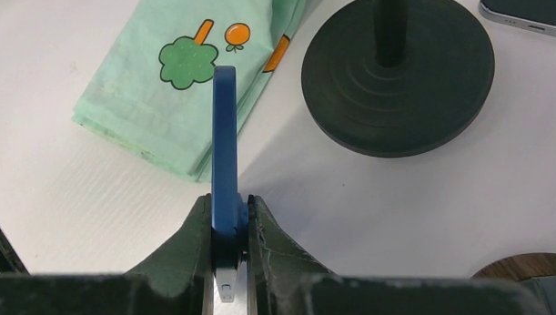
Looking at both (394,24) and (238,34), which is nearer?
(394,24)

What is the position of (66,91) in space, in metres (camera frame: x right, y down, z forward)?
(-0.191, -0.060, 0.336)

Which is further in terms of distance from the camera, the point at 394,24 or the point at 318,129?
the point at 318,129

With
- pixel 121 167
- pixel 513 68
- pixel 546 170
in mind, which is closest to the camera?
pixel 546 170

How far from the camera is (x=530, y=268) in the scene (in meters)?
0.21

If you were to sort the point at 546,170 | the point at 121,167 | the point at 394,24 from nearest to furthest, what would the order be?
the point at 394,24
the point at 546,170
the point at 121,167

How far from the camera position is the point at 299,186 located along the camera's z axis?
25.7 centimetres

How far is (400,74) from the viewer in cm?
24.2

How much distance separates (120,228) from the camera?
28.1 centimetres

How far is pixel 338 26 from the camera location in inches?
10.51

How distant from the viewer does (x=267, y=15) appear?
273 mm

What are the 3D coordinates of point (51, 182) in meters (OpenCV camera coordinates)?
(-0.190, 0.021, 0.310)

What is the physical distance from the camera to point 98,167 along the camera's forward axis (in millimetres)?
302

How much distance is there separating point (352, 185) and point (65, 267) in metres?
0.22

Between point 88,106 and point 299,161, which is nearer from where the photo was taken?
point 299,161

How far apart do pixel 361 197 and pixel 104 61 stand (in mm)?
236

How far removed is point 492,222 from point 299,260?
0.583ft

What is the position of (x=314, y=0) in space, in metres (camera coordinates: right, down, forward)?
(0.026, -0.117, 0.296)

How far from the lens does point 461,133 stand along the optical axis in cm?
24.2

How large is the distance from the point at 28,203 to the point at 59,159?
4.5 cm

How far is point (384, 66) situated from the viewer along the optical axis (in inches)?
9.63

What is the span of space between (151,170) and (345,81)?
0.15 m

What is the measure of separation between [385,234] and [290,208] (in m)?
0.06
